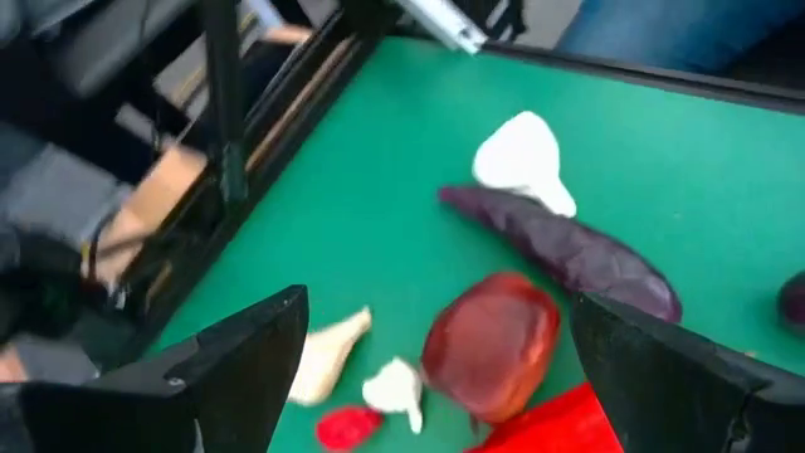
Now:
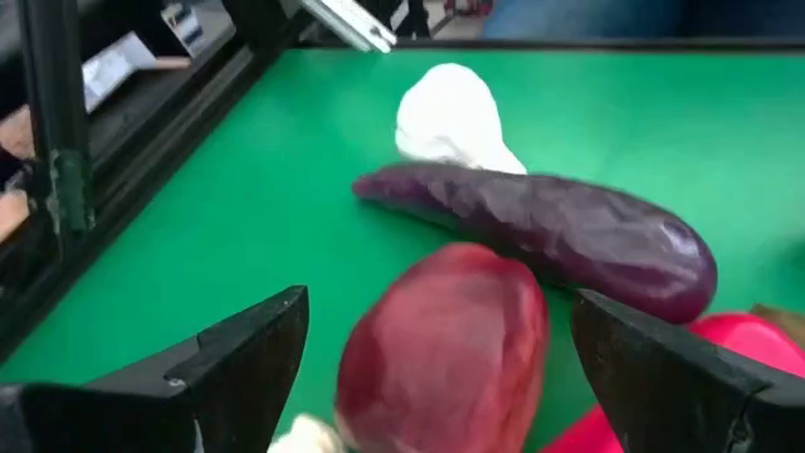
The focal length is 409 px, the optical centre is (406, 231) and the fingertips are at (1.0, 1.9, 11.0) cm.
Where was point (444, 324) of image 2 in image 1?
[488, 330]
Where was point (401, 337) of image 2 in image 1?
[461, 335]
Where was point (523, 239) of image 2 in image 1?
[552, 271]
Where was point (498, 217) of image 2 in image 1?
[538, 251]
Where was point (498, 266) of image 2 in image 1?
[528, 294]
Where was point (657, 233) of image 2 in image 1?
[642, 285]
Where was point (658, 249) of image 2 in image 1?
[641, 296]
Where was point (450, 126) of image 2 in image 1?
[516, 171]
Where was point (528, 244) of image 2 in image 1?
[555, 275]
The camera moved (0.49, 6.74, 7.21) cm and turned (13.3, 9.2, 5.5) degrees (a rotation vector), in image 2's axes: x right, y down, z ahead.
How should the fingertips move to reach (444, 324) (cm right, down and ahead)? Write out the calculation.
Match in image 1: (488, 330)
Lens distortion: small
With the camera's turn undone = (488, 330) rotated by (-13.3, -9.2, -5.5) degrees = (440, 429)
Shift in y = 429 - 324 = 105 px
Pixels from centre = 429 - 231 = 198 px
Depth = (focal length * move down - pixels from centre * move ahead) / shift = (409 * 6.74 - 198 * 7.21) / 105 = (2756.66 - 1427.58) / 105 = 1329.08 / 105 = 12.7 cm
Right of the camera = (x - centre x) * depth / focal length = (444 - 406) * 12.7 / 409 = 1.2 cm
Down from the camera = (y - centre y) * depth / focal length = (324 - 231) * 12.7 / 409 = 2.9 cm
Offset = (right, down, depth) - fingertips = (1.2, 2.9, 12.7) - (1.0, 1.9, 11.0) = (0.2, 1.0, 1.7) cm
Between the fingers? maybe
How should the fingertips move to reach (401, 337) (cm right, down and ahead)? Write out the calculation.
Match in image 1: (461, 335)
Lens distortion: small
With the camera's turn undone = (461, 335) rotated by (-13.3, -9.2, -5.5) degrees = (412, 439)
Shift in y = 439 - 337 = 102 px
Pixels from centre = 439 - 231 = 208 px
Depth = (focal length * move down - pixels from centre * move ahead) / shift = (409 * 6.74 - 208 * 7.21) / 102 = (2756.66 - 1499.68) / 102 = 1256.98 / 102 = 12.3 cm
Right of the camera = (x - centre x) * depth / focal length = (401 - 406) * 12.3 / 409 = -0.2 cm
Down from the camera = (y - centre y) * depth / focal length = (337 - 231) * 12.3 / 409 = 3.2 cm
Offset = (right, down, depth) - fingertips = (-0.2, 3.2, 12.3) - (1.0, 1.9, 11.0) = (-1.2, 1.3, 1.3) cm
Between the fingers? maybe
